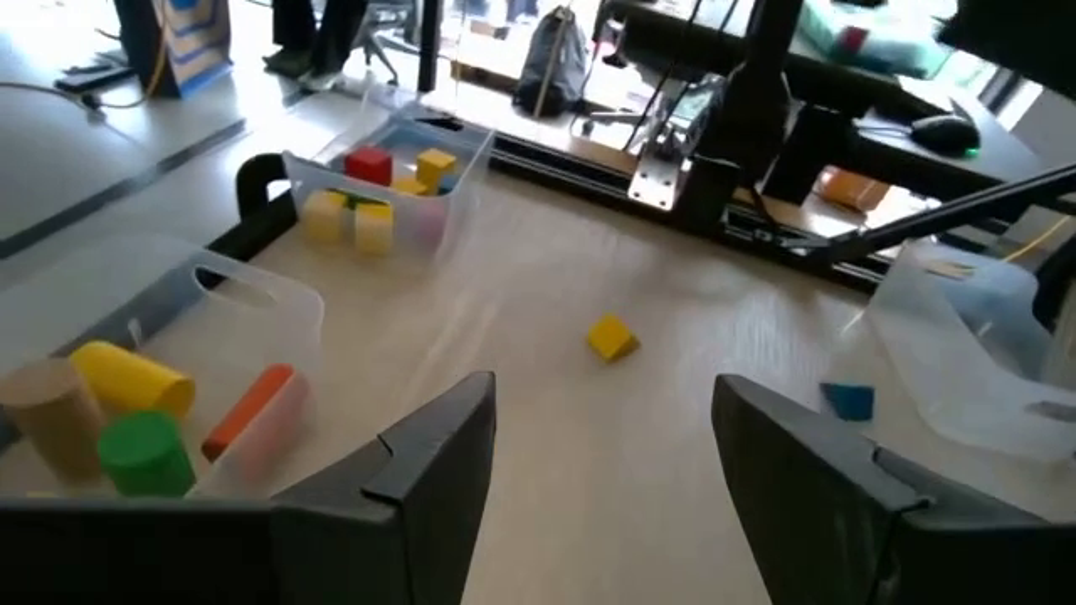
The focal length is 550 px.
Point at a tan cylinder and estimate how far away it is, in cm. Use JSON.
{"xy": [41, 412], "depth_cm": 24.9}
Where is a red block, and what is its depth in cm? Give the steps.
Location: (369, 165)
Edge pixels: (345, 156), (392, 170)
Span in pixels = √((392 - 345)² + (170 - 156)²) = 49 px
True span ≈ 4.0 cm
Depth = focal length × true span / span in pixels = 550 × 4.0 / 49 = 44.9 cm
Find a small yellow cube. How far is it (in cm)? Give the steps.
Location: (612, 341)
Edge pixels: (593, 322), (626, 355)
Span in pixels = √((626 - 593)² + (355 - 322)²) = 47 px
True span ≈ 3.8 cm
Depth = focal length × true span / span in pixels = 550 × 3.8 / 47 = 44.5 cm
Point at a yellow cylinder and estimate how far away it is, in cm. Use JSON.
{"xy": [125, 377], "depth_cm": 30.2}
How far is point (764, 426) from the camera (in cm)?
8.4
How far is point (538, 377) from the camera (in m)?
0.410
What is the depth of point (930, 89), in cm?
97.2
